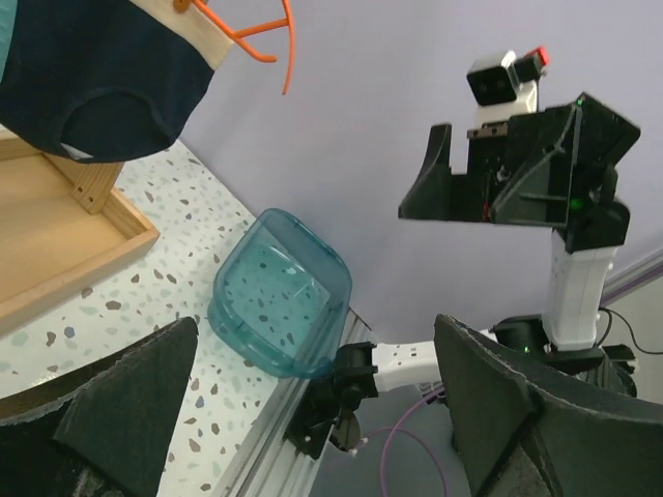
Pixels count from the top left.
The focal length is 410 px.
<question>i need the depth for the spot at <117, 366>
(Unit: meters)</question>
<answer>0.095 m</answer>
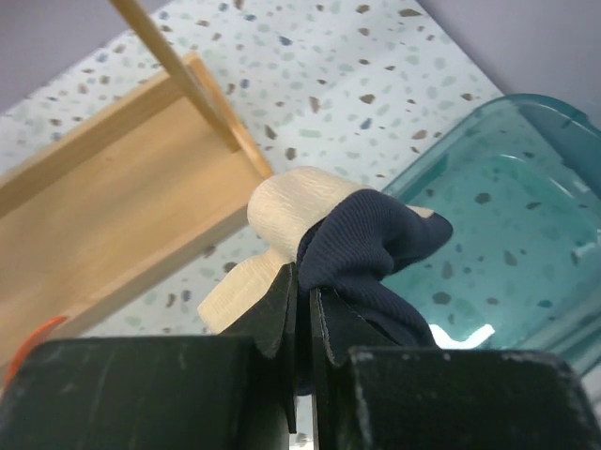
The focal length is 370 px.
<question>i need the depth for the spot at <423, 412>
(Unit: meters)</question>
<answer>0.030 m</answer>
